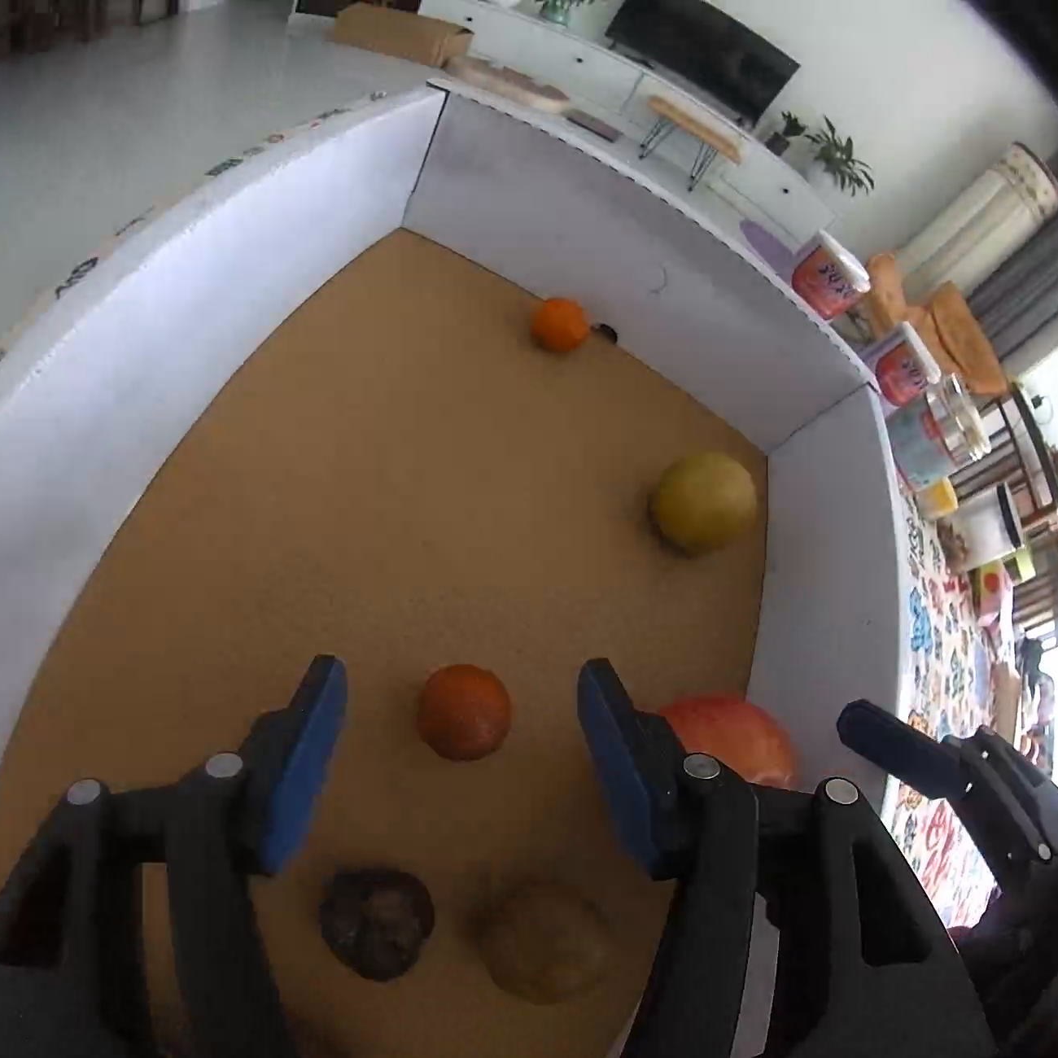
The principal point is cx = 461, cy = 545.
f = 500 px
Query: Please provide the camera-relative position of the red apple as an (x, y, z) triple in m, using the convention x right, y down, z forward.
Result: (0.090, 0.063, 0.136)
